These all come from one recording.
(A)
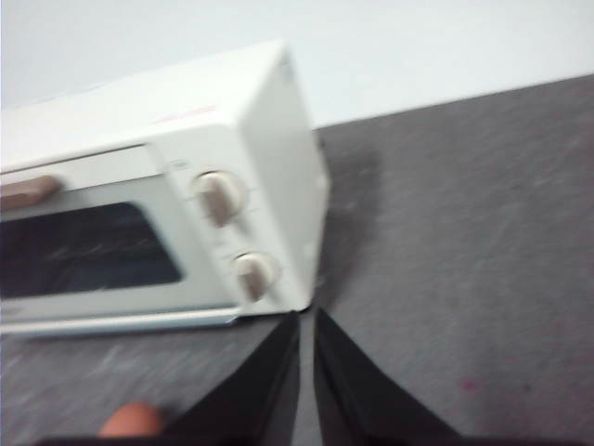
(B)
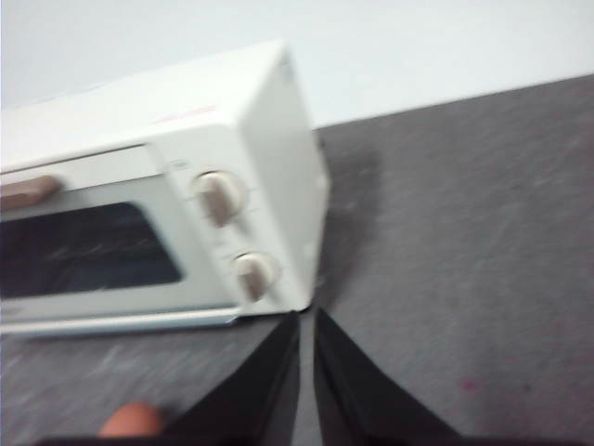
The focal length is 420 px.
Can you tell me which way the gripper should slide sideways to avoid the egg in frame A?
Right.
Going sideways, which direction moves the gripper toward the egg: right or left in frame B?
Left.
